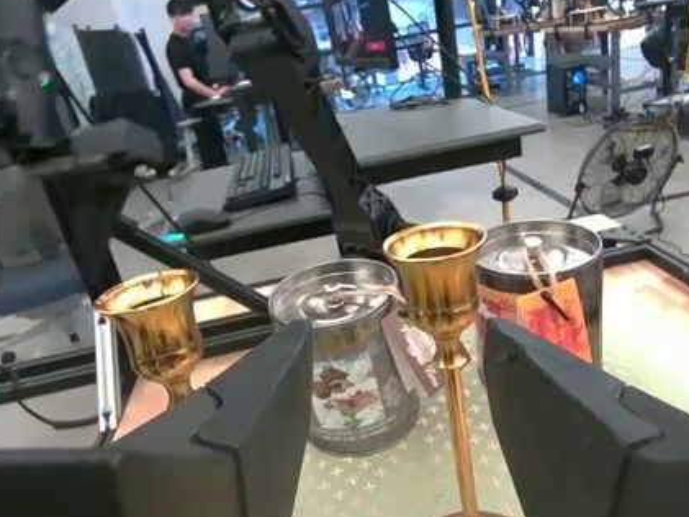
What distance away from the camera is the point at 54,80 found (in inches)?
14.20

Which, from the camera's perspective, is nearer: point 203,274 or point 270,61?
point 270,61

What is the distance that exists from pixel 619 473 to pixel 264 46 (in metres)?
0.532

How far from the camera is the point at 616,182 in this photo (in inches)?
104.62

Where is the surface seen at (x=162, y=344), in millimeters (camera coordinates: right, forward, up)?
(-55, 162, -26)

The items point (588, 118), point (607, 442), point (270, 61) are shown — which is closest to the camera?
point (607, 442)

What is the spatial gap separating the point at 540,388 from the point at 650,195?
301.6cm

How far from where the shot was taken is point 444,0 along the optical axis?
132.0 cm

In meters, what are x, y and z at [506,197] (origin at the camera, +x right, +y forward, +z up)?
(0.407, 1.319, 0.154)

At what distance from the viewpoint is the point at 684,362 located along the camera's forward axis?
0.546m

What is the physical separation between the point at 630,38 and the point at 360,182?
5266 mm

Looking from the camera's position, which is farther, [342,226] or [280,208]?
[280,208]

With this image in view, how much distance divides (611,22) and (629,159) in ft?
8.416

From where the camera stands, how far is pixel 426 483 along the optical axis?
0.474 m

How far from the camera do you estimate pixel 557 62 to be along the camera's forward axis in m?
4.931

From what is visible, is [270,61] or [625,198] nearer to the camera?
[270,61]

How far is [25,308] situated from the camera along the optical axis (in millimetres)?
2551

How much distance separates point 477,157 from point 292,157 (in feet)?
1.691

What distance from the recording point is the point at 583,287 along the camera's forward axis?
28.2cm

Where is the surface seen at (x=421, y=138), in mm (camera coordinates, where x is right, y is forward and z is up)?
(156, 1067, 244)

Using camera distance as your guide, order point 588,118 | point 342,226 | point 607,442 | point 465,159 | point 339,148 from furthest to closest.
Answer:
point 588,118 → point 465,159 → point 342,226 → point 339,148 → point 607,442

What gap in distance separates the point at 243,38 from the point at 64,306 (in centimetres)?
248.0

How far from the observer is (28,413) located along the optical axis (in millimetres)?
764
